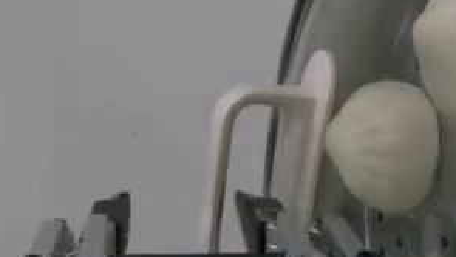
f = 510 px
> gripper aperture needed for the baozi @ (381, 137)?
0.062 metres
